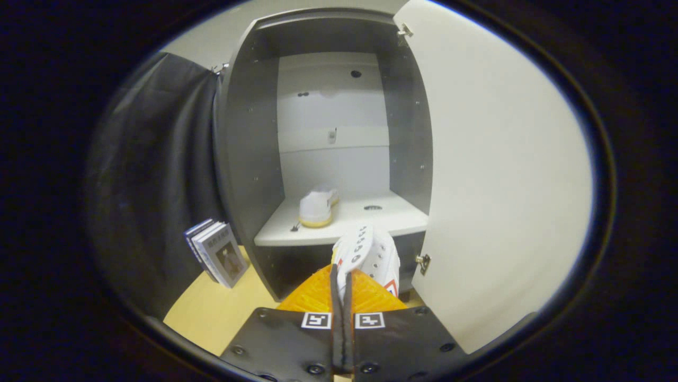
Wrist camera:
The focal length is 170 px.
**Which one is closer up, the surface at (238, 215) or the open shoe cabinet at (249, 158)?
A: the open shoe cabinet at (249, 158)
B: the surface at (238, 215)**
B

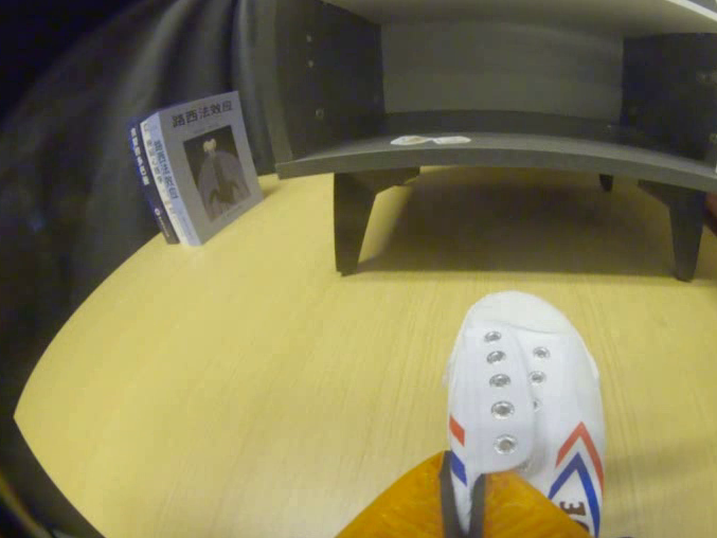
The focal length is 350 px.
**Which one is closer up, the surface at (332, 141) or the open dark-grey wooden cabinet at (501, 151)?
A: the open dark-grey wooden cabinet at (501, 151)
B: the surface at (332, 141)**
A

